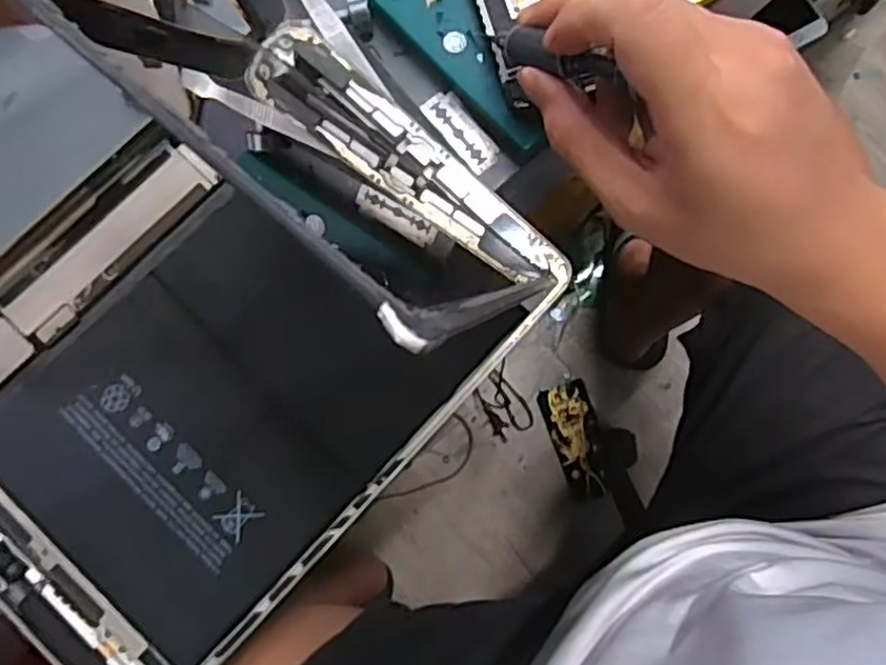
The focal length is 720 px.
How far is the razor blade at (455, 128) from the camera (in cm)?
33.2
